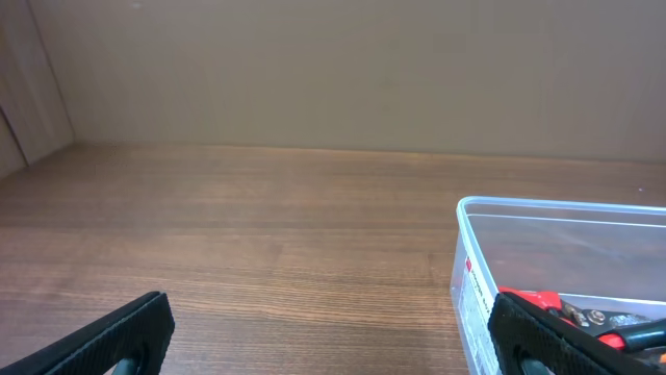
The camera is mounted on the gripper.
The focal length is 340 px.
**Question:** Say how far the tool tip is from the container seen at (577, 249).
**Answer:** 30.4 centimeters

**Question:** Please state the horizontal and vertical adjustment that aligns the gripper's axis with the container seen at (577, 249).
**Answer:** right: 22.0 centimeters, down: 11.1 centimeters

